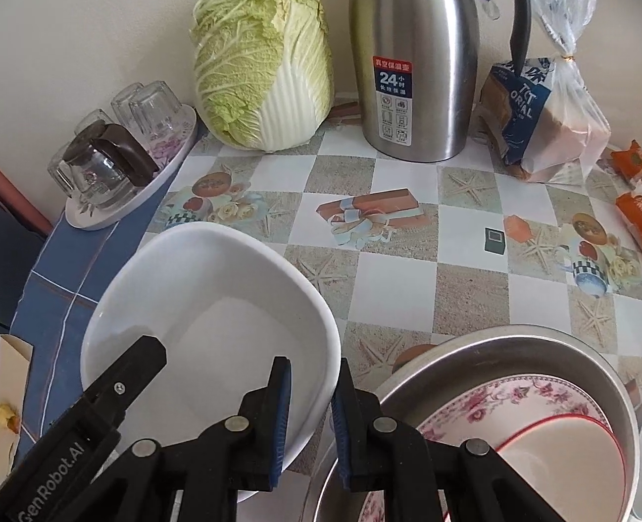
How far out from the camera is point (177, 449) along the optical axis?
0.063 m

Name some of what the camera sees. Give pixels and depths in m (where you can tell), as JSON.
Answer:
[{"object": "floral plate", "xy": [524, 395], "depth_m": 0.139}, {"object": "round tray", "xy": [144, 194], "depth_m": 0.342}, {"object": "napa cabbage", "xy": [262, 61], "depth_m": 0.216}, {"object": "red-rimmed bowl", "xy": [564, 457]}, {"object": "big steel basin", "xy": [465, 358], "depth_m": 0.150}, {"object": "steel thermos jug", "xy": [415, 46], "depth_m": 0.199}]

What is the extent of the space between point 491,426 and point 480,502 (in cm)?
13.3

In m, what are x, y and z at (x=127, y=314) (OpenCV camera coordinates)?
(-0.094, 0.024, 0.124)

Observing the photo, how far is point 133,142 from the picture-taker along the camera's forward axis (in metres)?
0.299

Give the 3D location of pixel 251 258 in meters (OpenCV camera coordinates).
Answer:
(-0.030, -0.001, 0.127)

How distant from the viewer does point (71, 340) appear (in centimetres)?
26.4

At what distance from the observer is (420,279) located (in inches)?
9.34

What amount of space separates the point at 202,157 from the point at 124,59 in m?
0.278

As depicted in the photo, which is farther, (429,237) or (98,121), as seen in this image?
(98,121)

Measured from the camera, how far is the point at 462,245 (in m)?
0.245

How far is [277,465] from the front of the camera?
0.063 metres

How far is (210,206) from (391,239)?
19.5 cm

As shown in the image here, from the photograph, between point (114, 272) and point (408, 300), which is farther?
point (114, 272)

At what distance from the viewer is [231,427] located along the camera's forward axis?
0.228 ft

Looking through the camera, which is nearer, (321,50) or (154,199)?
(321,50)

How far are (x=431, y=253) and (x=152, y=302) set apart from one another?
0.212 m

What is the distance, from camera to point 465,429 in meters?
0.147
